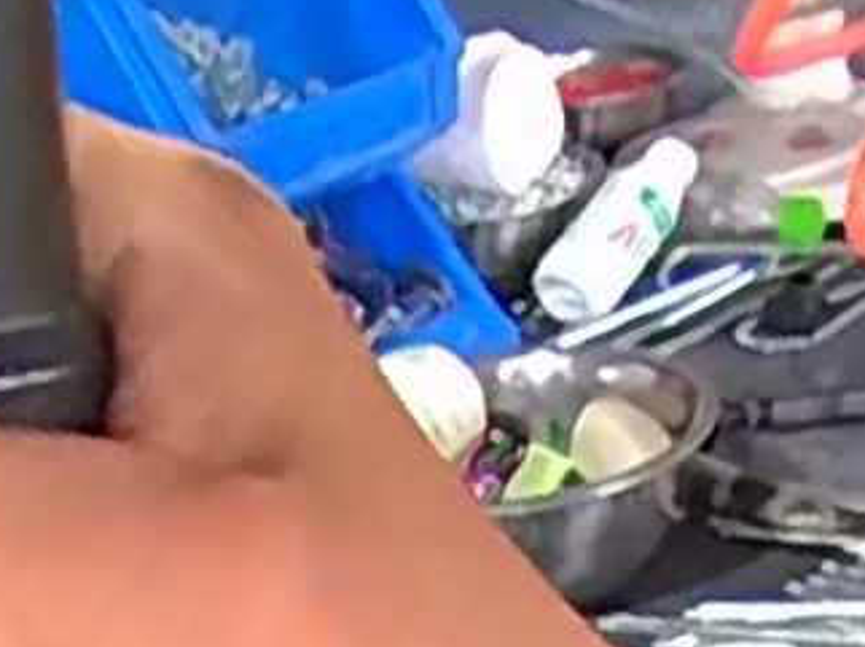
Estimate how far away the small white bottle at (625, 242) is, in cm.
126.7
